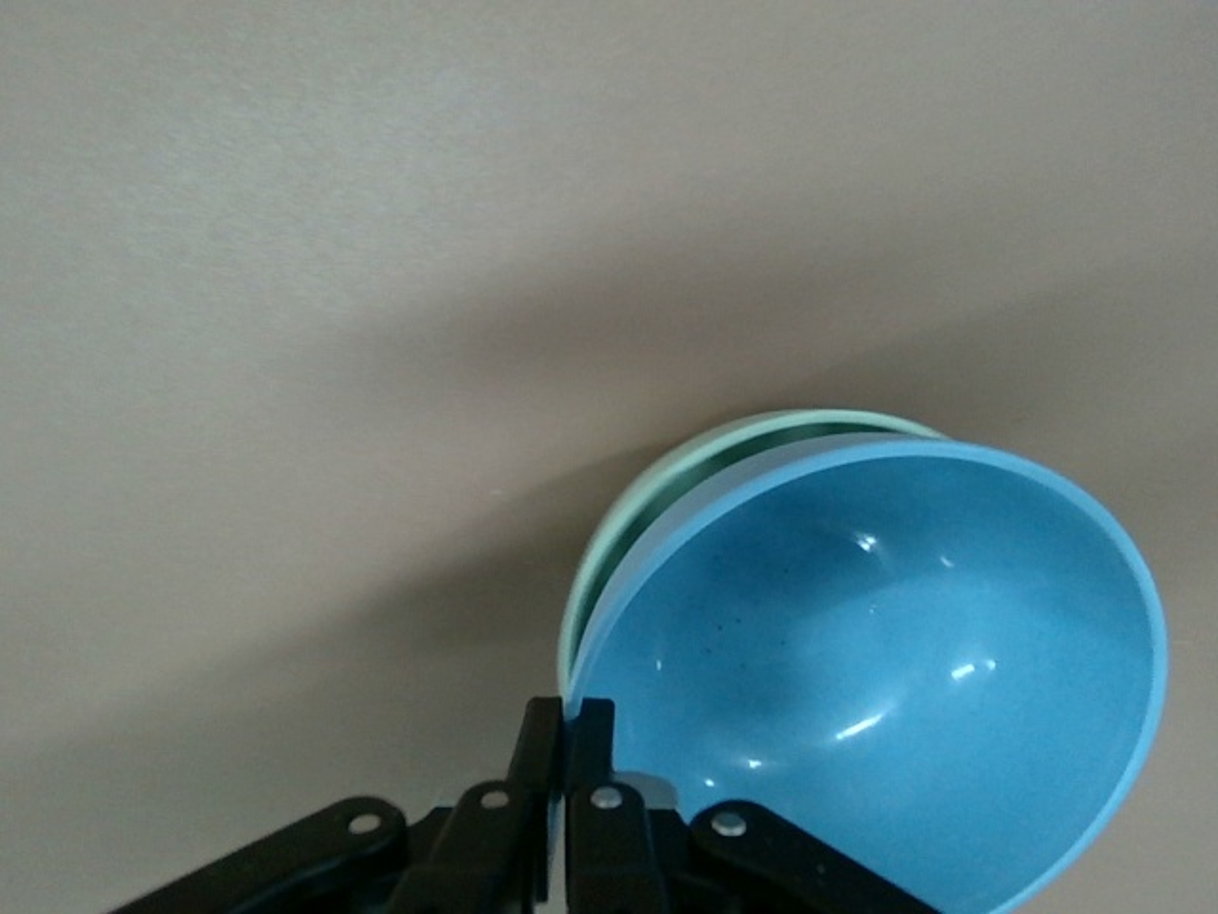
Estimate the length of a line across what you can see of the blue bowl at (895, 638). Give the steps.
True span ≈ 12.4 cm
Opposite edges: (626, 555), (1150, 746)
Span in pixels = √((1150 - 626)² + (746 - 555)²) = 558 px
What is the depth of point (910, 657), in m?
0.194
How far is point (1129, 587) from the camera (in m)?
0.153
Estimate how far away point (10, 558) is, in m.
0.213
